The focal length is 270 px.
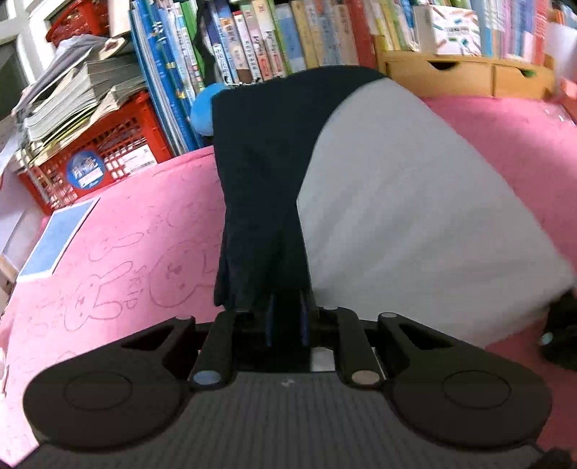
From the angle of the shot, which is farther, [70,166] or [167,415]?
[70,166]

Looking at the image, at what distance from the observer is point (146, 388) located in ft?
0.164

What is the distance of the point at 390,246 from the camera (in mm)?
157

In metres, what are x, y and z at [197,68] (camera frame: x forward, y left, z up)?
(0.318, 0.128, 0.232)

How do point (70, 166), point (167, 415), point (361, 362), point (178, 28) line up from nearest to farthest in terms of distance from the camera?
point (167, 415) → point (361, 362) → point (178, 28) → point (70, 166)

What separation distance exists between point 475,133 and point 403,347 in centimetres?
34.4

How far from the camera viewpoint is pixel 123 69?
29.2cm

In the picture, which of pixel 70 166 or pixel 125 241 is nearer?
pixel 125 241

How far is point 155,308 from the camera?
0.643ft

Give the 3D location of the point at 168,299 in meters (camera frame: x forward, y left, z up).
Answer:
(0.200, 0.096, -0.053)

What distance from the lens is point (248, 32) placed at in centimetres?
31.4

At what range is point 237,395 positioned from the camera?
53 millimetres

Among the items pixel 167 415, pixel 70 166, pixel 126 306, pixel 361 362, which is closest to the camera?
pixel 167 415

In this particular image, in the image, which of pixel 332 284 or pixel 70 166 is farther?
pixel 70 166

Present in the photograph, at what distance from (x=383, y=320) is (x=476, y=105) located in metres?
0.447

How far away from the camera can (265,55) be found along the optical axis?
0.347 meters

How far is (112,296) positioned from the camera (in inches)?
8.49

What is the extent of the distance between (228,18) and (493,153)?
15.54 inches

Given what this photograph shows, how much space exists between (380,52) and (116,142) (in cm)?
42.7

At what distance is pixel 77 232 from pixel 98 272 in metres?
0.151

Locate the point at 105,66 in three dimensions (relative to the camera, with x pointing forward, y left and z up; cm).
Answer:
(25.9, 25.4, 23.1)

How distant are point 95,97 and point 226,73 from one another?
19.4 centimetres

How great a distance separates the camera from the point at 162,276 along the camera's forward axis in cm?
21.9
